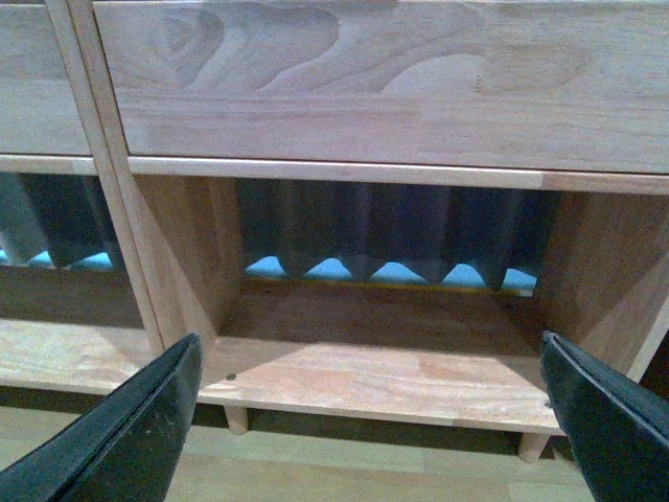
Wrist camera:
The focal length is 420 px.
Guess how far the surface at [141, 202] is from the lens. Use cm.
44.1 cm

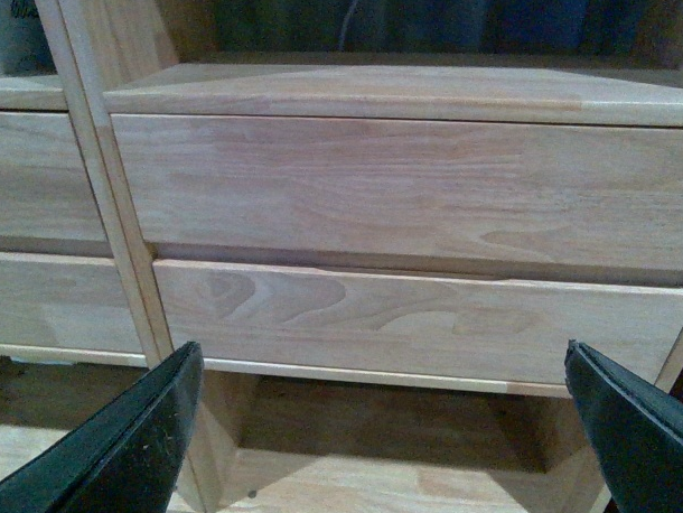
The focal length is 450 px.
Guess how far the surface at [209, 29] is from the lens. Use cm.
62.2 cm

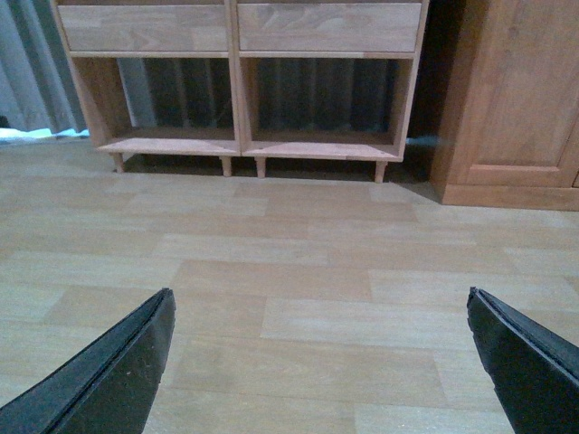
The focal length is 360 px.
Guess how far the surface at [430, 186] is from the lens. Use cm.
131.5 cm

